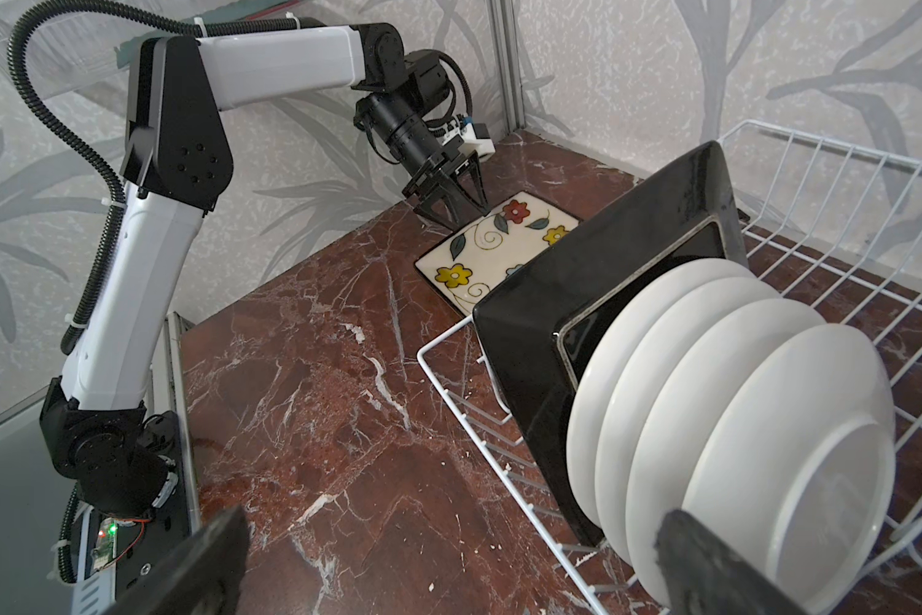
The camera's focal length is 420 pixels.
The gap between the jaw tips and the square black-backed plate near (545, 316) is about 6.5 inches.
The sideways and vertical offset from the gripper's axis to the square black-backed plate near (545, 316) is 2.4 inches to the right and 1.4 inches down.
